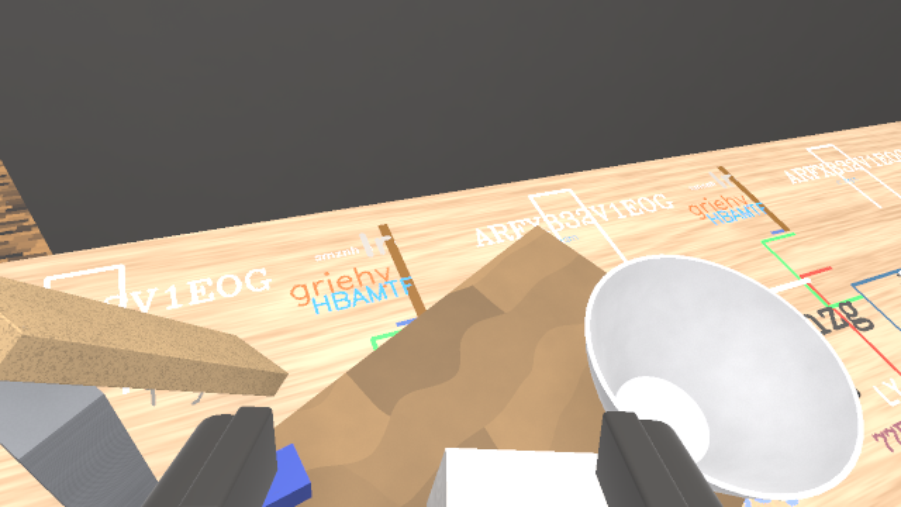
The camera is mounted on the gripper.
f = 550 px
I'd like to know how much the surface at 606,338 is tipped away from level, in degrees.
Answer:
60
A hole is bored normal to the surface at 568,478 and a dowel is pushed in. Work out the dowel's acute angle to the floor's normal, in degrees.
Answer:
0
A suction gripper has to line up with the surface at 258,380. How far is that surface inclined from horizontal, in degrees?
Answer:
90
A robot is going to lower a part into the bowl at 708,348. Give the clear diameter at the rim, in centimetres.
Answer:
15.0
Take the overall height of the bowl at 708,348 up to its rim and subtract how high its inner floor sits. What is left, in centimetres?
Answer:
7.7
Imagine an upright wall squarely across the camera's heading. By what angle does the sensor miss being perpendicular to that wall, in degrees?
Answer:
44
